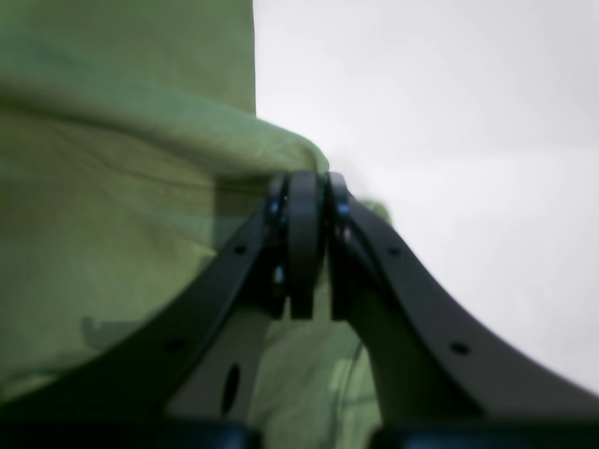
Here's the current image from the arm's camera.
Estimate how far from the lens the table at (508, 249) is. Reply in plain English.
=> From the viewpoint of this photo, the table at (508, 249) is 7.5 inches away.
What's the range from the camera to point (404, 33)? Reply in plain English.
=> The camera depth at point (404, 33) is 6.4 inches.
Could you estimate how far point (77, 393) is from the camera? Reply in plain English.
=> The distance between the lens and point (77, 393) is 1.9 inches.
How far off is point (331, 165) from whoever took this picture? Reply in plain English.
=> The z-distance from the camera to point (331, 165) is 6.7 inches.
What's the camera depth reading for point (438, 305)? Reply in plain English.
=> In this image, the depth of point (438, 305) is roughly 2.6 inches.
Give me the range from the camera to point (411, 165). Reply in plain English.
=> Point (411, 165) is at a depth of 6.9 inches.
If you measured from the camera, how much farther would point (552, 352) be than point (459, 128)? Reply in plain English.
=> In this image, point (552, 352) is behind point (459, 128) by roughly 1.4 inches.
